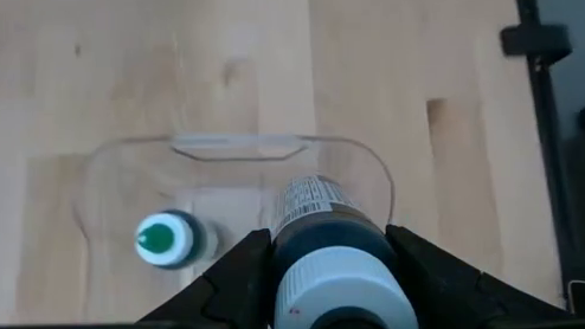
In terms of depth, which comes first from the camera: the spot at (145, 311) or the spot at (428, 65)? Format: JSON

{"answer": "spot at (145, 311)"}

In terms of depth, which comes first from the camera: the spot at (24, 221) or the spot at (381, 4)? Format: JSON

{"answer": "spot at (24, 221)"}

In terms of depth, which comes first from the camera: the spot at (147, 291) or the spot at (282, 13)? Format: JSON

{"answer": "spot at (147, 291)"}

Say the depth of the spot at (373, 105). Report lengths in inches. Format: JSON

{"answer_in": 13.0}

